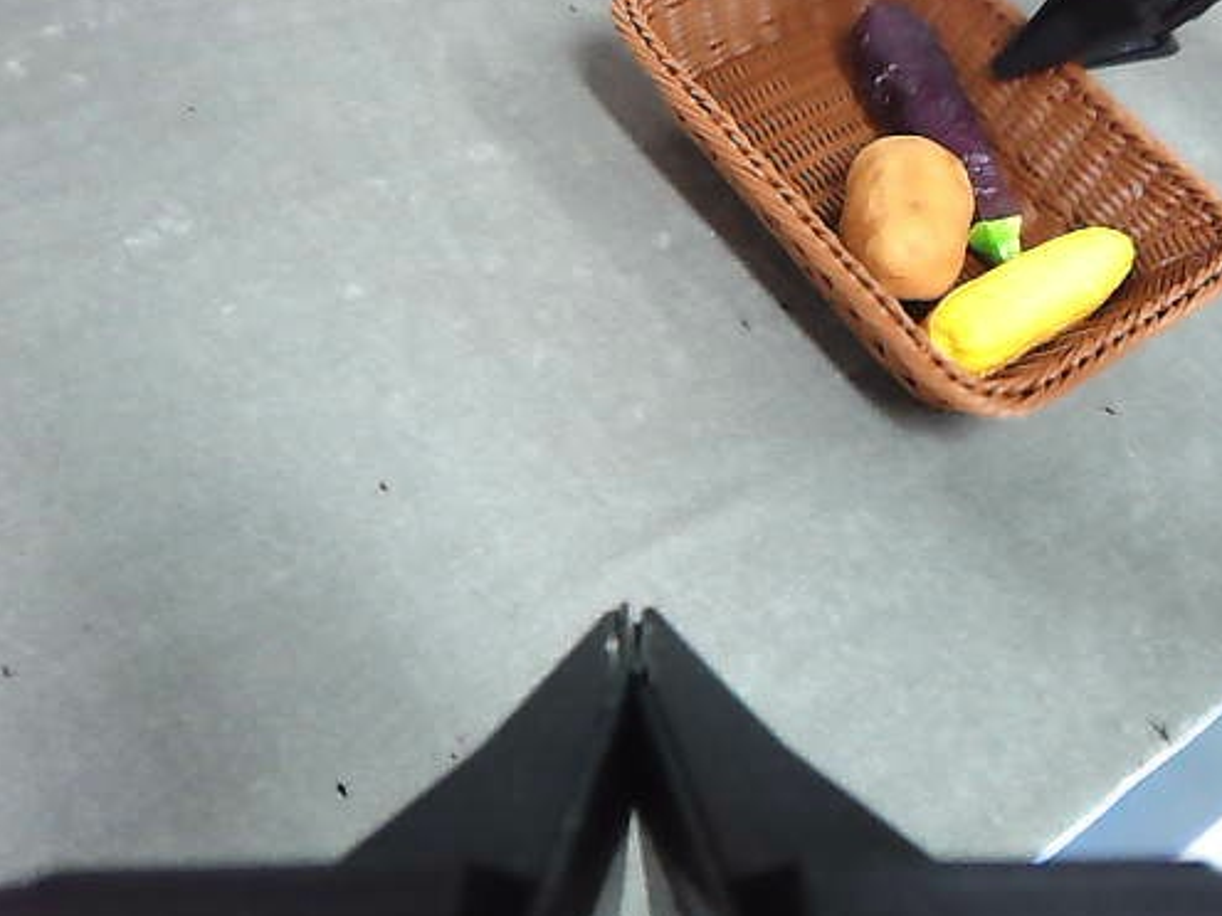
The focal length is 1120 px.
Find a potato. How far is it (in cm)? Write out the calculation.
Pixel: (912, 196)
Edge pixels: (845, 206), (970, 227)
Size in the image = √((970 − 845)² + (227 − 206)²) = 127 px
Real size ≈ 5.6 cm
Distance = focal length × real size ÷ size in the image = 1120 × 5.6 ÷ 127 = 49.4 cm
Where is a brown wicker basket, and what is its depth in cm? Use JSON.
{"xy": [741, 20], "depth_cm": 60.1}
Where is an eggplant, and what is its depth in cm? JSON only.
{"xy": [912, 90], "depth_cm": 58.0}
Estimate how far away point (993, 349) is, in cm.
48.7
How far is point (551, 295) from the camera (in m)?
0.527
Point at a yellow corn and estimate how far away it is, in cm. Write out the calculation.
Pixel: (1043, 292)
Edge pixels: (1015, 261), (1056, 334)
Size in the image = √((1056 − 1015)² + (334 − 261)²) = 84 px
Real size ≈ 3.8 cm
Distance = focal length × real size ÷ size in the image = 1120 × 3.8 ÷ 84 = 50.7 cm
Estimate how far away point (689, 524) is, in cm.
46.8
